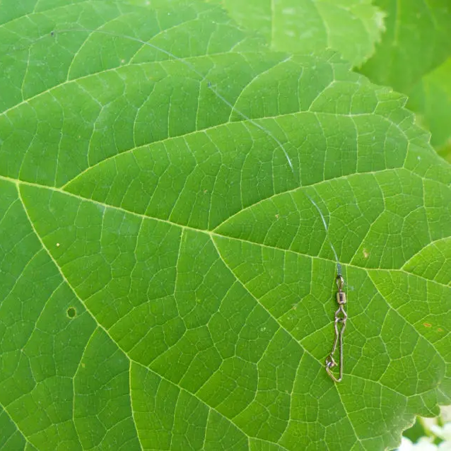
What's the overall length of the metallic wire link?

About 31 mm.

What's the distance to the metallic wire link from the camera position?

Roughly 231 mm from the viewpoint.

